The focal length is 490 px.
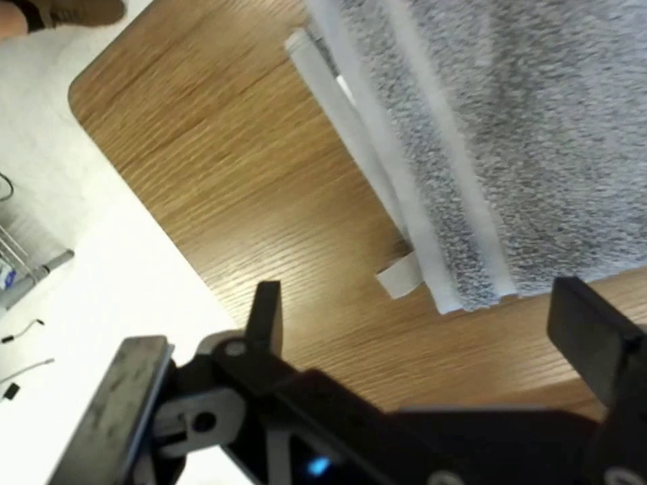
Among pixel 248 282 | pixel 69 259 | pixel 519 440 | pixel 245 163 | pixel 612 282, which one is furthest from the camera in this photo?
pixel 69 259

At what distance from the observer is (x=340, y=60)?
8.55 inches

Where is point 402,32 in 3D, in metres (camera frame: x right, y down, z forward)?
(0.033, -0.087, 0.205)

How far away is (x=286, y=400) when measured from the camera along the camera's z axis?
0.291 ft

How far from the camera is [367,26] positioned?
0.682 feet

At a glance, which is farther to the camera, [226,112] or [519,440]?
[226,112]

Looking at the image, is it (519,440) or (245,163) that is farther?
(245,163)

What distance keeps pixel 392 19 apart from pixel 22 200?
1.38 m

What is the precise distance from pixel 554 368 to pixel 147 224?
112.6cm

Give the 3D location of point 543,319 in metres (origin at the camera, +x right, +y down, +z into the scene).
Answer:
(0.116, 0.041, 0.258)

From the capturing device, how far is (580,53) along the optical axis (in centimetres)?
19.0

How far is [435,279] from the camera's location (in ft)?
0.80

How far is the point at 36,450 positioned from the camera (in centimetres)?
186.6

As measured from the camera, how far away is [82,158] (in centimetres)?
120.1

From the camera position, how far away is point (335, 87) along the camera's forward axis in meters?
0.23

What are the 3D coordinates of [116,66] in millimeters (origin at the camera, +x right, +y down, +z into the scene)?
(-112, -96, 271)

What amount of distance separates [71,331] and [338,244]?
1.47m

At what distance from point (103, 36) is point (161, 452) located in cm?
112.0

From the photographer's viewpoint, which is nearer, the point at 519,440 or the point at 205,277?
the point at 519,440

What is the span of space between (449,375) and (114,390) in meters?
0.23

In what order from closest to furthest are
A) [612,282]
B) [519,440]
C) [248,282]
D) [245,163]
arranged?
1. [519,440]
2. [612,282]
3. [245,163]
4. [248,282]

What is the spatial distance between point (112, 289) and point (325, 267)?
4.094 ft

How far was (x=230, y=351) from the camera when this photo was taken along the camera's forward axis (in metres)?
0.11
